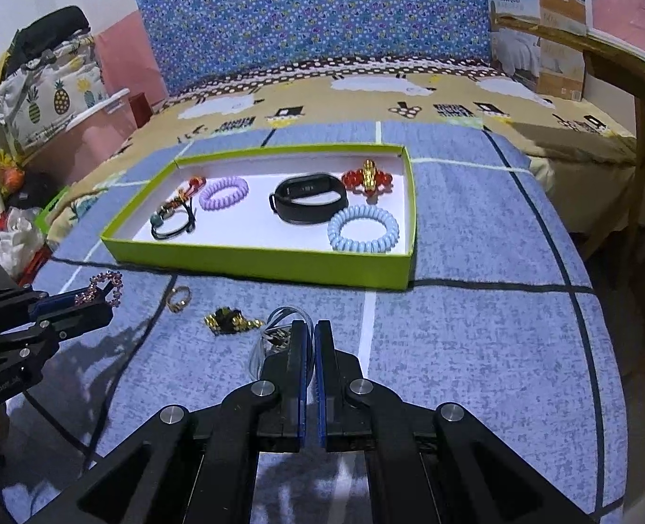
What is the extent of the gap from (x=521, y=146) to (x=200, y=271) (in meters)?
0.588

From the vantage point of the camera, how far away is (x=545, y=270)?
0.176 metres

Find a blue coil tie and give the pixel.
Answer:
(363, 229)

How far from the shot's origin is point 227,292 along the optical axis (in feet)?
0.661

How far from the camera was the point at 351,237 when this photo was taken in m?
0.224

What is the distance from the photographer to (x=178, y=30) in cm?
97.0

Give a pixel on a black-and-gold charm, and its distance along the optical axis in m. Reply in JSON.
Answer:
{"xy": [227, 319], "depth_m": 0.175}

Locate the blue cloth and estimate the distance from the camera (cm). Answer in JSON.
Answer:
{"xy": [476, 342], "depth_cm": 15.2}

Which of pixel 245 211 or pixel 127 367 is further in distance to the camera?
pixel 245 211

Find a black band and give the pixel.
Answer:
(308, 198)

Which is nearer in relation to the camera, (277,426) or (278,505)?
(277,426)

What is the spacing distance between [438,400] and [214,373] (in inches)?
5.11

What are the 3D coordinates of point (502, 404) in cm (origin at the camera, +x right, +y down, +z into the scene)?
(9.8, 7.7, 12.3)

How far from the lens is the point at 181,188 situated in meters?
0.299

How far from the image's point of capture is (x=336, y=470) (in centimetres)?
11.5

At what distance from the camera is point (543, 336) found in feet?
0.469

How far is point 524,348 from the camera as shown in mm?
142

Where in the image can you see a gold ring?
(180, 299)

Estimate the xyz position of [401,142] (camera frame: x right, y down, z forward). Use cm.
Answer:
(9.9, -14.7, 33.0)

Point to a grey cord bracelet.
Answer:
(273,335)

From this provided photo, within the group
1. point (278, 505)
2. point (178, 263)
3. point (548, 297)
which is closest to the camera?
point (278, 505)

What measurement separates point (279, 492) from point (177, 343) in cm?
11.8

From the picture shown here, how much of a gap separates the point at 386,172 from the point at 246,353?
0.215m
